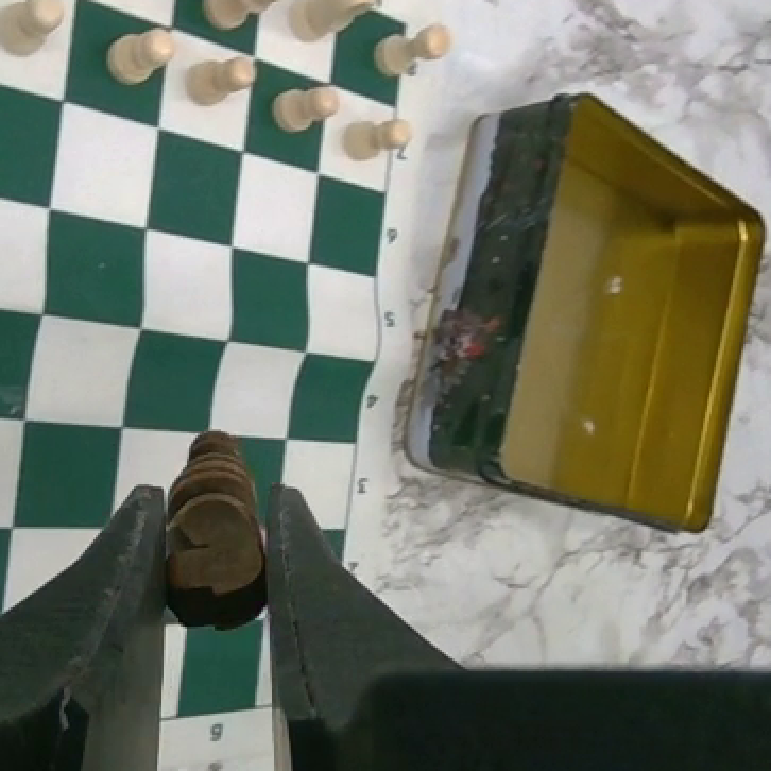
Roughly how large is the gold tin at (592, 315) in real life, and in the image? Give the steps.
Actual size ~ 18.6 cm
Endpoints: (552, 498), (635, 125)
Size in pixels = sqrt((635 - 552)**2 + (498 - 125)**2) = 382 px
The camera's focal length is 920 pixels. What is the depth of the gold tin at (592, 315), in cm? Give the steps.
Depth = focal length * actual size / size in pixels = 920 * 18.6 / 382 = 44.8 cm
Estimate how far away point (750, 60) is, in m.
0.556
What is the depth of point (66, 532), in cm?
32.5
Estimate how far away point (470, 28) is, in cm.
42.1
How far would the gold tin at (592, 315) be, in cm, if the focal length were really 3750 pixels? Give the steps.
Depth = focal length * actual size / size in pixels = 3750 * 18.6 / 382 = 182.6 cm
